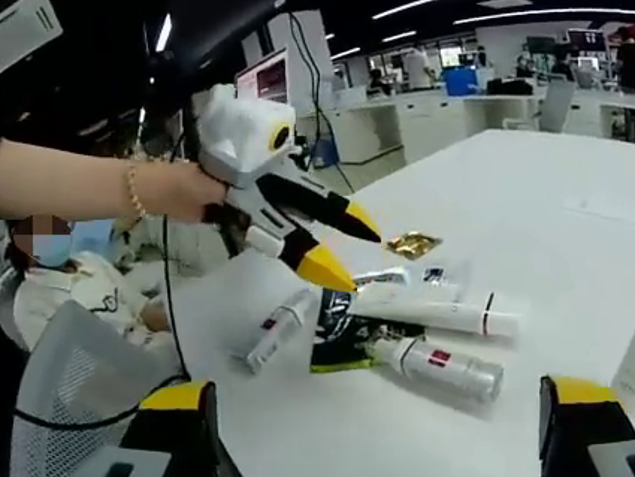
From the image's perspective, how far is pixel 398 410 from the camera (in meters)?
0.23

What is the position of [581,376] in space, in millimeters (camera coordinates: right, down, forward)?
(216, 119, 177)

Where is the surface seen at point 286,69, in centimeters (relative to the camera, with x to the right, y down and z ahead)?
(-8.5, -37.7, 63.8)

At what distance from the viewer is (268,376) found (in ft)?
1.02

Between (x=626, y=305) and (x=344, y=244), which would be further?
(x=344, y=244)

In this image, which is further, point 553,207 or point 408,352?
point 553,207

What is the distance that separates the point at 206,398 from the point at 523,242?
425 mm

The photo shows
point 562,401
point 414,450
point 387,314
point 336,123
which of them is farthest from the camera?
point 336,123

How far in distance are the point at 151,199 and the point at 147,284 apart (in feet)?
4.83

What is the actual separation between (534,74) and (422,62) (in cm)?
214.8

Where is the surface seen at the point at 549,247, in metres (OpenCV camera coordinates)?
(0.307, 0.011, 0.340)

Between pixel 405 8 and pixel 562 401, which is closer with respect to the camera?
pixel 562 401

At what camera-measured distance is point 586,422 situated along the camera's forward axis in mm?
50

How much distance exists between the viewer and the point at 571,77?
94.66 inches

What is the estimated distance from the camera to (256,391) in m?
0.30

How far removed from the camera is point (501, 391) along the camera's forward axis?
0.677 feet

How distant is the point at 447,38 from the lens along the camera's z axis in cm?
469.3

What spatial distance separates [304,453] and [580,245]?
416 mm

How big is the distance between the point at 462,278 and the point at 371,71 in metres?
5.88

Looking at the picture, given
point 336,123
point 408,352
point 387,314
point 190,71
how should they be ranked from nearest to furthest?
1. point 408,352
2. point 387,314
3. point 190,71
4. point 336,123

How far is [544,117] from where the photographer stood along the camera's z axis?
157.2cm

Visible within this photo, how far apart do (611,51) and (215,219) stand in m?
5.44

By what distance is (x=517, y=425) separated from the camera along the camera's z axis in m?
0.17
